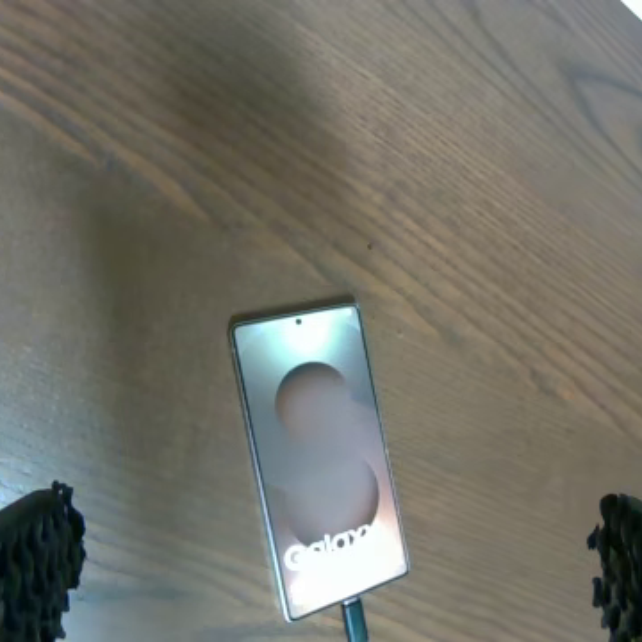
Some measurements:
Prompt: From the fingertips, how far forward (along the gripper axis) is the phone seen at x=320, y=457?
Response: 0.185 meters

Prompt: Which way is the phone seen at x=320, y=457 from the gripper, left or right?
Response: left

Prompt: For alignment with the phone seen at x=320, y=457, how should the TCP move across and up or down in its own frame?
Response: left 0.017 meters and down 0.137 meters

